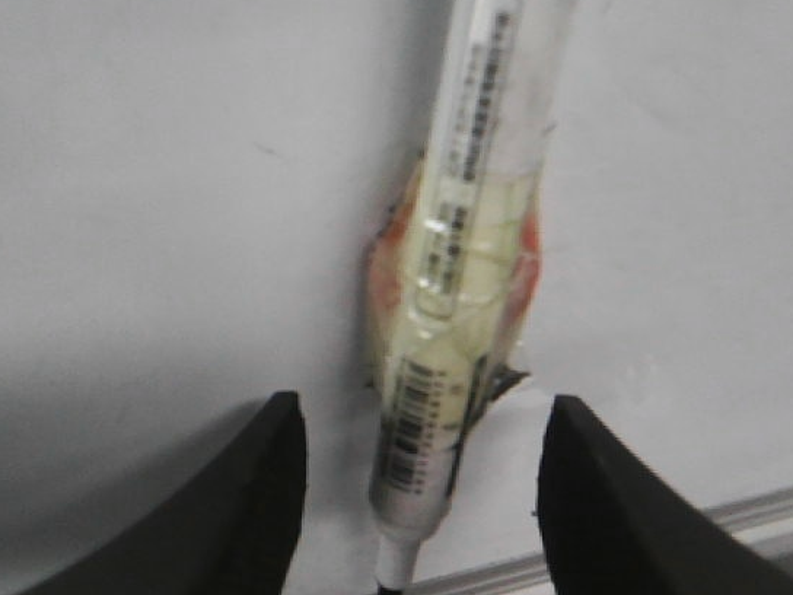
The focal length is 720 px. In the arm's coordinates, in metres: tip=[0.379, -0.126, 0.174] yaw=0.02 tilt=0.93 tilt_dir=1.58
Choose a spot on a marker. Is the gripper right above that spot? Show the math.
Marker: pixel (452, 277)
Spot straight below the gripper: (426, 445)
Error right in the picture: about 0.001 m
Error up in the picture: about 0.017 m
Picture right, in the arm's axes = (cos(yaw), sin(yaw)) = (cos(0.02), sin(0.02)) = (1.000, 0.020)
Picture up, in the arm's axes = (-sin(yaw), cos(yaw)) = (-0.020, 1.000)
Move = error right * picture right + error up * picture up = 0.001 * (1.000, 0.020) + 0.017 * (-0.020, 1.000) = (0.001, 0.017) m
Target = tip + move = (0.379, -0.126) + (0.001, 0.017) = (0.380, -0.109) m
Distance to move = sqrt(0.001^2 + 0.017^2) = 0.017 m
Lined up (within 0.02 m)? 0.017 < 0.02, so yes
